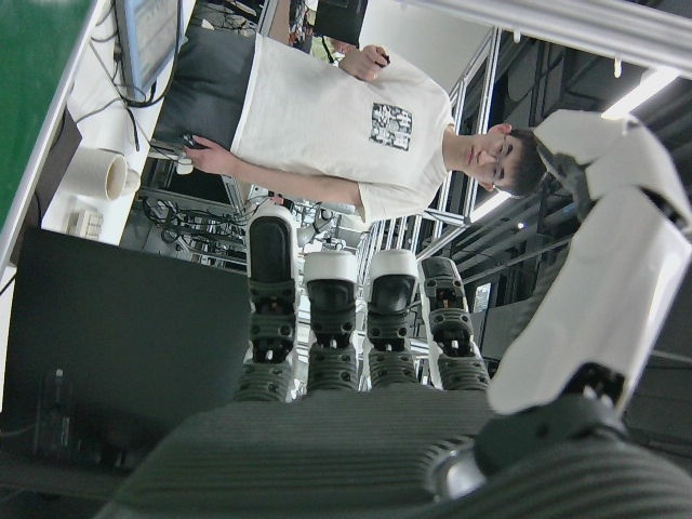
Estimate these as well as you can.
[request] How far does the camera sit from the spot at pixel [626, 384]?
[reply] The depth is 4.0 in.
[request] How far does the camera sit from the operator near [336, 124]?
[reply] The depth is 59.6 in.
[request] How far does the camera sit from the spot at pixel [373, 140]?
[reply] The depth is 61.0 in.
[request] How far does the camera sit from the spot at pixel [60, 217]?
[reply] The depth is 35.0 in.
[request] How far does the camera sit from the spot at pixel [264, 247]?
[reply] The depth is 8.0 in.
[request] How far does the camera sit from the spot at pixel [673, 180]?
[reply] The depth is 4.4 in.
